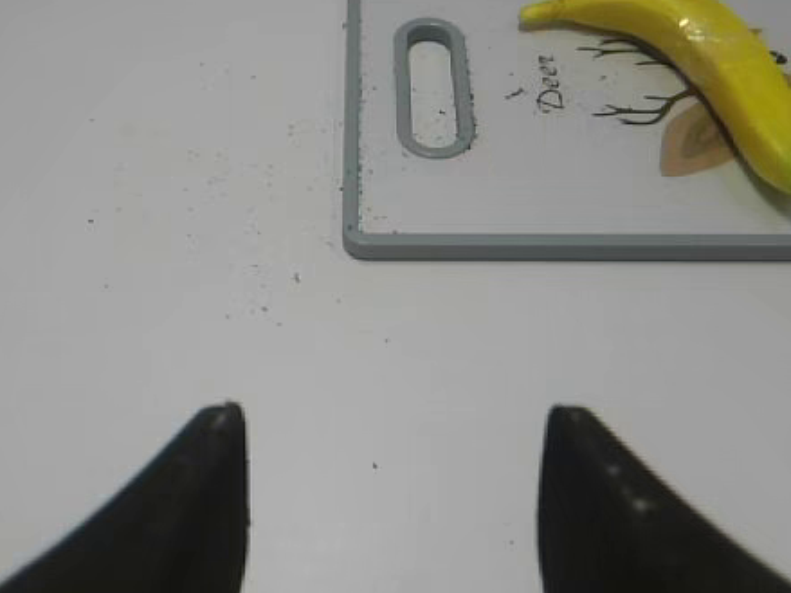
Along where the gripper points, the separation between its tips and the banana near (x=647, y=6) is 0.389 metres.
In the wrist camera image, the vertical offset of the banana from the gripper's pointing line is 0.022 metres up.
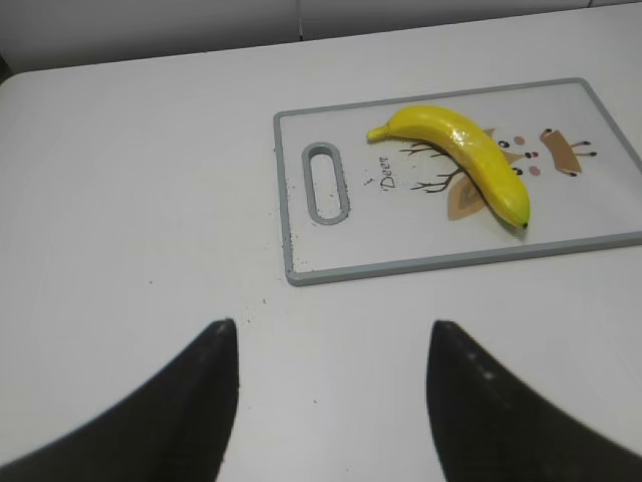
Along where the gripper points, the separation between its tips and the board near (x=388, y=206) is 0.353 metres.
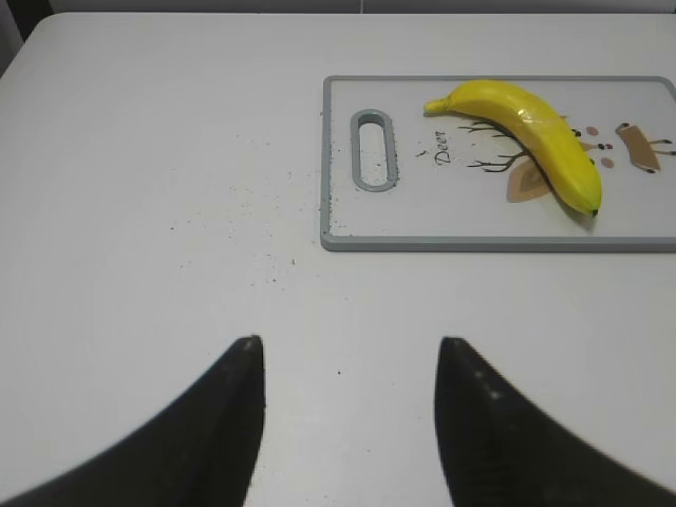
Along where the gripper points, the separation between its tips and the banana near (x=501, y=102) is 0.387 metres.
